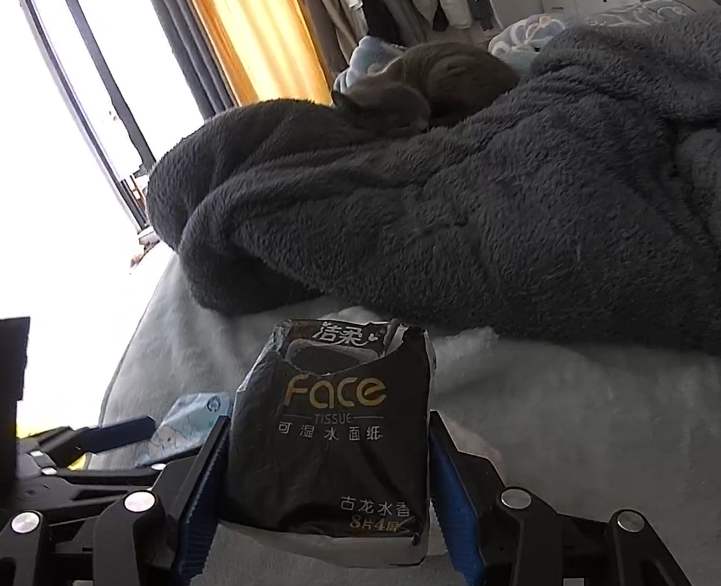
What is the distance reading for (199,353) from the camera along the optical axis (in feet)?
1.087

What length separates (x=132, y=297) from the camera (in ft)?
5.358

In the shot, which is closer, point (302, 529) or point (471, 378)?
point (302, 529)

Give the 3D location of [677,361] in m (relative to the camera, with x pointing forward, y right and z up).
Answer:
(0.195, 0.198, -0.038)

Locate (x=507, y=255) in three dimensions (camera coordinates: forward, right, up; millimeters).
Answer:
(237, 89, 23)

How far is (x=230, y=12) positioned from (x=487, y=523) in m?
1.990

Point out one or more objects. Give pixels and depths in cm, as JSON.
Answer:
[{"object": "grey cat", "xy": [422, 86], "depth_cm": 46.3}]

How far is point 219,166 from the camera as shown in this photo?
1.193ft

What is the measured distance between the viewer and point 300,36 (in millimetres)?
1611

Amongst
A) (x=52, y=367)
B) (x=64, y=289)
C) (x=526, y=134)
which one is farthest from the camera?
(x=64, y=289)

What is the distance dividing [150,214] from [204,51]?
61.19 inches

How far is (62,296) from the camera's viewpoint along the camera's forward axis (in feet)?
4.421

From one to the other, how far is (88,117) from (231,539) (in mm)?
2458

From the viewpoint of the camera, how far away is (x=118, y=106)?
1826 millimetres

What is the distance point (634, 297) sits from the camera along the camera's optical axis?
198 mm

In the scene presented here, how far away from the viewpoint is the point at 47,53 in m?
1.471

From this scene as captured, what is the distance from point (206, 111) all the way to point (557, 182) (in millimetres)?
1845

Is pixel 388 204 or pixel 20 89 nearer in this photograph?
pixel 388 204
